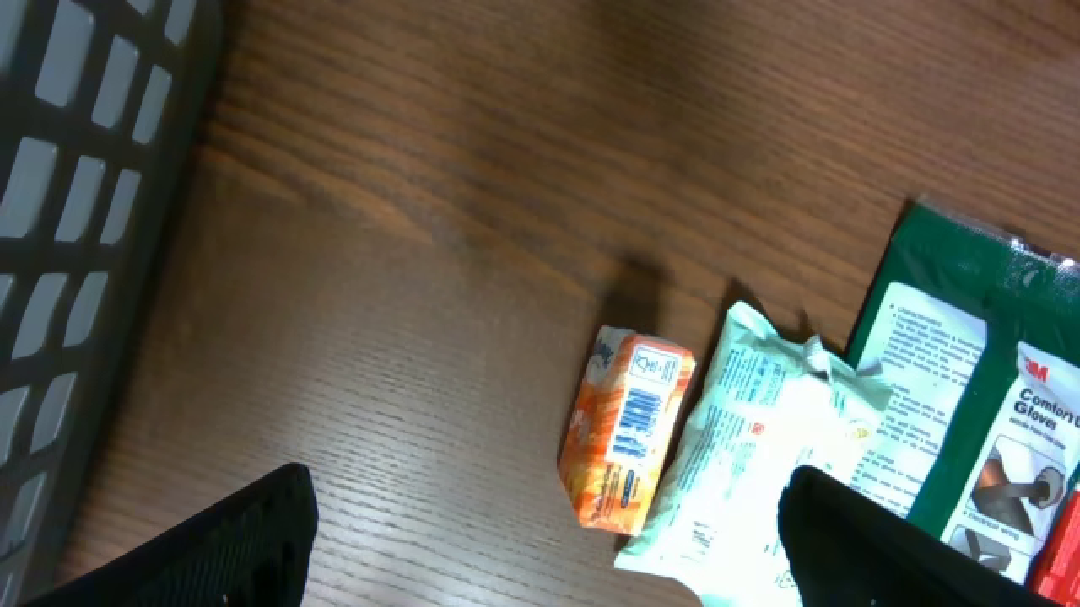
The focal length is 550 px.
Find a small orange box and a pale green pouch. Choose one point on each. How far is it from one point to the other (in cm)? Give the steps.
Small orange box: pixel (638, 370), depth ≈ 20.3 cm
Pale green pouch: pixel (785, 415), depth ≈ 23.4 cm
Difference across the image ≈ 7.2 cm
Depth difference = 23.4 − 20.3 = 3.1 cm
Total distance = √(difference across the image² + depth difference²) = √(7.2² + 3.1²) = 7.8 cm
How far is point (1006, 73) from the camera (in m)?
0.27
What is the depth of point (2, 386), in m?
0.15
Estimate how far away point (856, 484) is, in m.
0.26
